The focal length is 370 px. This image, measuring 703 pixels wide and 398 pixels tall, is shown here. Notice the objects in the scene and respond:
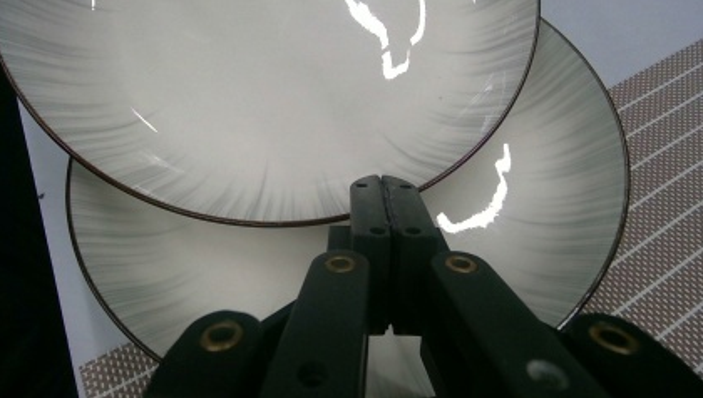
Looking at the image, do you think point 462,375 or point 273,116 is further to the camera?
point 273,116

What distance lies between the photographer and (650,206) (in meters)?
0.15

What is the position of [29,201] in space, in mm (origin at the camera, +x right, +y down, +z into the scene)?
(-131, 1, 147)

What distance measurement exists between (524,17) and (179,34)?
143 millimetres

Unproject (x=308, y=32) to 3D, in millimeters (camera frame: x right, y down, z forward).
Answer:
(-21, -80, 175)

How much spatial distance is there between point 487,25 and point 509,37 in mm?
14

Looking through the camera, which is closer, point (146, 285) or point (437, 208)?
point (146, 285)

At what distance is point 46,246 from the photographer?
14.0 cm

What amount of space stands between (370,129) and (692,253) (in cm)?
13.2

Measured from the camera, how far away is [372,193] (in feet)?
0.33

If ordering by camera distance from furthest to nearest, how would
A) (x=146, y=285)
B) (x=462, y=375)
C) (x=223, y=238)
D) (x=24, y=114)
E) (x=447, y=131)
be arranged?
1. (x=24, y=114)
2. (x=447, y=131)
3. (x=223, y=238)
4. (x=146, y=285)
5. (x=462, y=375)

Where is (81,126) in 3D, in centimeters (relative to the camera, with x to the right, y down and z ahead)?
(-8.7, -2.3, 11.6)

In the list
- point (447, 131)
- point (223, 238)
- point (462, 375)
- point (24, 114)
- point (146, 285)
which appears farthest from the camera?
point (24, 114)

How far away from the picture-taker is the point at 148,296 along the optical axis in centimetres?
10.1

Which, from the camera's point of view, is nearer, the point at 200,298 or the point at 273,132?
the point at 200,298

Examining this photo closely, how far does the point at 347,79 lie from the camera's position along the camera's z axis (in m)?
0.17

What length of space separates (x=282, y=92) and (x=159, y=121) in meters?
0.05

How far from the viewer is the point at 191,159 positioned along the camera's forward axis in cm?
13.8

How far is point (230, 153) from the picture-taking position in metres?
0.14

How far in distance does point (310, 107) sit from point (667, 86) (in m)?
0.17

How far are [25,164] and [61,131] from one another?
6.7 cm

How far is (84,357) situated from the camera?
0.12 meters

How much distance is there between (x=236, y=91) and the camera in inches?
6.37
